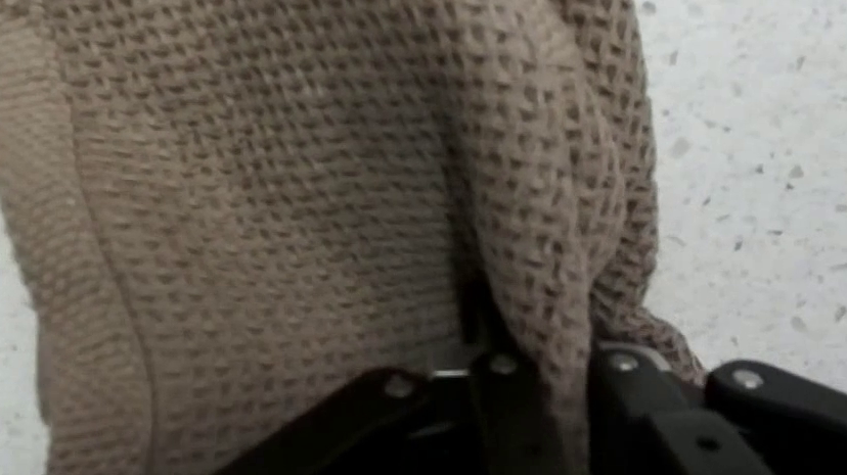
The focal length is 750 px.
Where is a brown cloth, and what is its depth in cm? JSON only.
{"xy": [317, 79], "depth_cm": 14.7}
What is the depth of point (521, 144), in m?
0.126
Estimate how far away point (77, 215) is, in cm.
15.5
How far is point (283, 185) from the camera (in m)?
0.159
